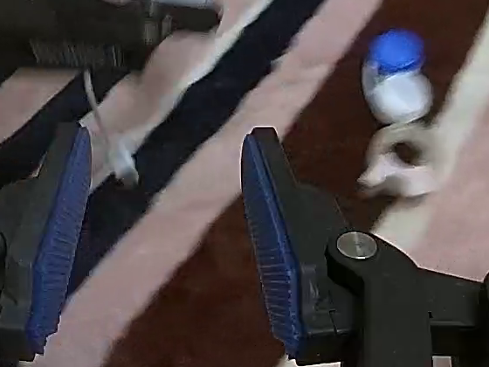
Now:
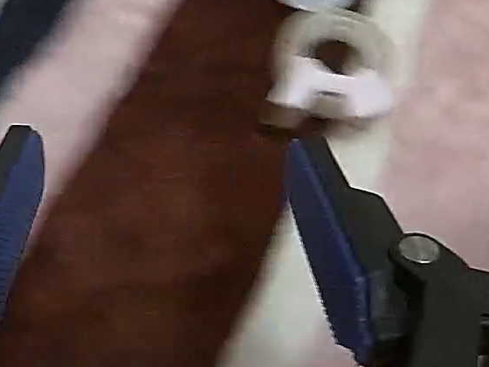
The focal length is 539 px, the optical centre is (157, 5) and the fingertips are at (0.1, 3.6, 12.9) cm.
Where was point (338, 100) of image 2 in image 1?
[399, 182]
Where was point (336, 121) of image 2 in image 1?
[398, 197]
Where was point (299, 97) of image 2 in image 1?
[377, 179]
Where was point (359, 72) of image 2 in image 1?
[418, 165]
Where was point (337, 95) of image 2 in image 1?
[400, 178]
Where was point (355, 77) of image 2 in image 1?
[415, 168]
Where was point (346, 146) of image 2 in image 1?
[402, 213]
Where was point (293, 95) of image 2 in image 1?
[374, 177]
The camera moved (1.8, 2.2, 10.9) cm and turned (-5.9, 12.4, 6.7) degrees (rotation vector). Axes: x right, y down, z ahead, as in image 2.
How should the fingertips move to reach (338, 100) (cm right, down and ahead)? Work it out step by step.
Same point in image 1: (399, 182)
Lens distortion: too large to triangulate
Depth ≈ 17.0 cm
Right of the camera ≈ 6.0 cm
Down from the camera ≈ 3.2 cm
From the fingertips = (right, down, depth) - fingertips = (6.0, 3.2, 17.0) - (0.1, 3.6, 12.9) = (5.9, -0.4, 4.1) cm
Would closing now pinch that exact spot? no
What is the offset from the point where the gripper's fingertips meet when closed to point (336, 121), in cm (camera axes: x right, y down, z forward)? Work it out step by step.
Same point in image 1: (398, 197)
Lens distortion: too large to triangulate
Depth ≈ 17.9 cm
Right of the camera ≈ 6.3 cm
Down from the camera ≈ 4.0 cm
From the fingertips = (right, down, depth) - fingertips = (6.3, 4.0, 17.9) - (0.1, 3.6, 12.9) = (6.2, 0.4, 5.0) cm
Would closing now pinch that exact spot? no
